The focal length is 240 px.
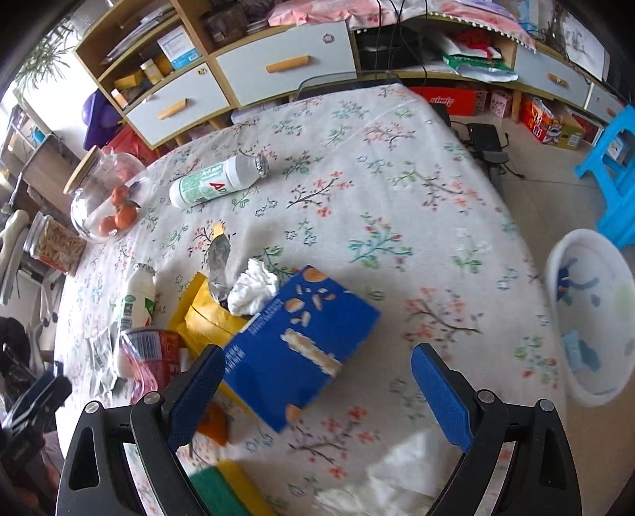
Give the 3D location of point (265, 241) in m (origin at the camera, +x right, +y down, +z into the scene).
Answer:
(-0.046, -0.032, 0.206)

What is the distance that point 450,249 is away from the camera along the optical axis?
6.49 inches

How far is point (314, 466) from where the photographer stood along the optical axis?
5.09 inches

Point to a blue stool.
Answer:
[611, 171]

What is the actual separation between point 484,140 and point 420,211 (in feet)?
1.715

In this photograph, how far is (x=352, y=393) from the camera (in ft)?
0.477

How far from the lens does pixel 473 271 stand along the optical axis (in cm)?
15.4

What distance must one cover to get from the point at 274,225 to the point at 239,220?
0.135 feet

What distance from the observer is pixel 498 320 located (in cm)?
13.6

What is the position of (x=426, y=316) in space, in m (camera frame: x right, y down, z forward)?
(0.072, 0.025, 0.152)

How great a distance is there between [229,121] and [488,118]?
0.975 m

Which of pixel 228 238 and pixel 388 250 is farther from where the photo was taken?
pixel 228 238

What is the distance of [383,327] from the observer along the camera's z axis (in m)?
0.157

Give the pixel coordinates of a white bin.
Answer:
(591, 314)

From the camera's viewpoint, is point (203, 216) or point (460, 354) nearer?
point (460, 354)

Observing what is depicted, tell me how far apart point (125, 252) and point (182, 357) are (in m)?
0.203

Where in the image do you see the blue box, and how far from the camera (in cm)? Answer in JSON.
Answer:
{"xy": [302, 341], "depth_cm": 13.1}

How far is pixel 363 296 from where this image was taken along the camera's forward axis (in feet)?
0.554

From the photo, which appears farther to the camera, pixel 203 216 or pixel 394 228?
pixel 203 216

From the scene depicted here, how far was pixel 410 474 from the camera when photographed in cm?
8.1
